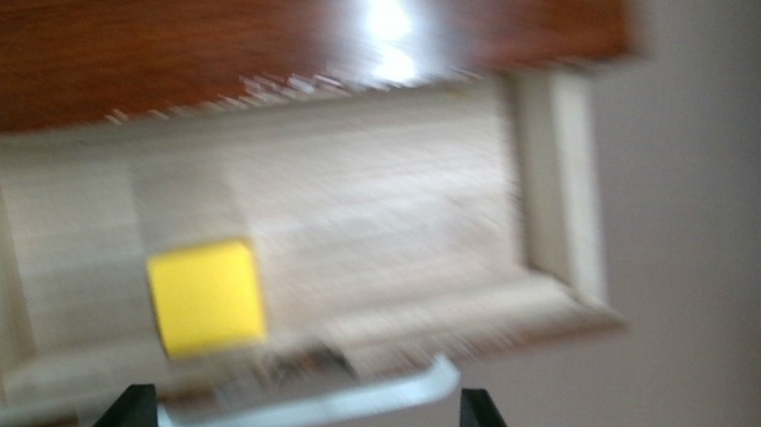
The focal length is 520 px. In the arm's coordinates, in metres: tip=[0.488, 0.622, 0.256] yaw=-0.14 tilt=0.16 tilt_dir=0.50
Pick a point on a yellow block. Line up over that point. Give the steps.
Yellow block: pixel (206, 294)
Going straight down, the gripper lands at: (296, 308)
Error right in the picture ≈ -0.047 m
Error up in the picture ≈ 0.018 m
Picture right, in the arm's axes = (cos(yaw), sin(yaw)) = (cos(-0.14), sin(-0.14)) = (0.990, -0.140)
Picture up, in the arm's axes = (-sin(yaw), cos(yaw)) = (0.140, 0.990)
Move = error right × picture right + error up × picture up = -0.047 × (0.990, -0.140) + 0.018 × (0.140, 0.990) = (-0.044, 0.024) m
Goal = tip + move = (0.488, 0.622) + (-0.044, 0.024) = (0.444, 0.646) m
Distance to move = √((-0.044)² + 0.024²) = 0.050 m
Lined up before moving (within 0.02 m)? 0.050 ≥ 0.02, so no
